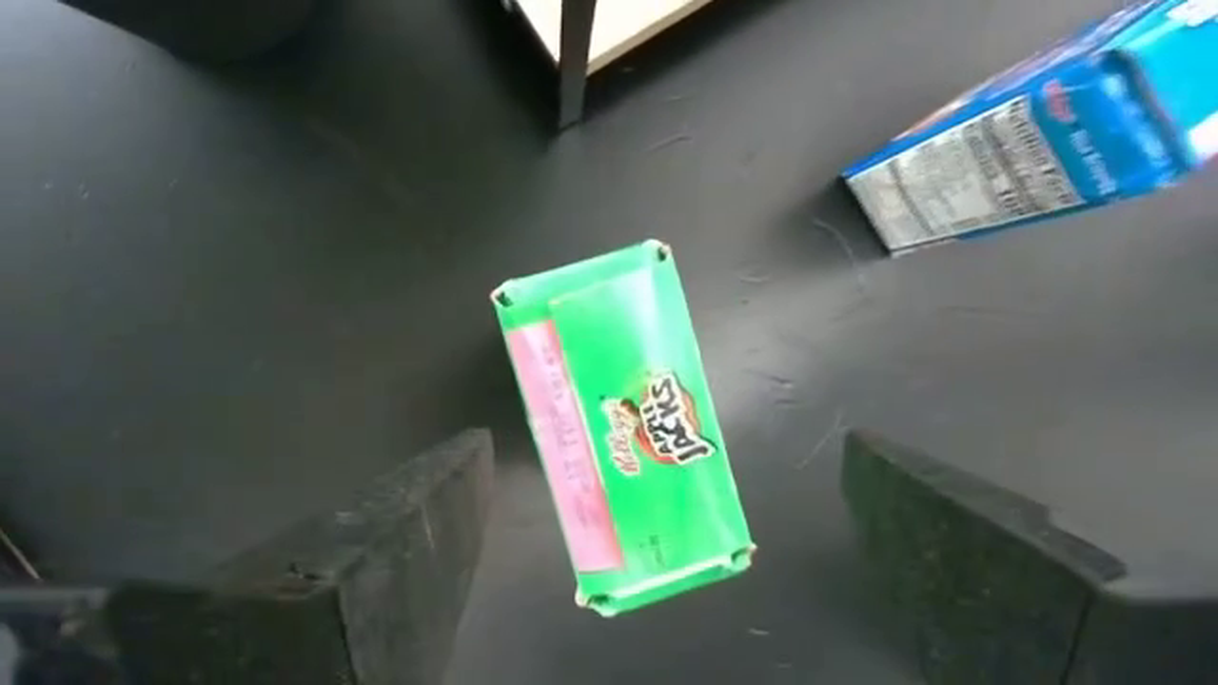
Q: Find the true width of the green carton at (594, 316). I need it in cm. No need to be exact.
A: I'd say 4cm.
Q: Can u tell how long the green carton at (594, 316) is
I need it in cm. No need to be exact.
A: around 8cm
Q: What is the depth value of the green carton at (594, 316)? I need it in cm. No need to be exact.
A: Looks like 13cm.
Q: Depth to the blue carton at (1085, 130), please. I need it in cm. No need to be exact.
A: 16cm or so.
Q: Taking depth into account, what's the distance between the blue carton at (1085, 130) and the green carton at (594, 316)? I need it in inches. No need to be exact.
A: 5in or so.
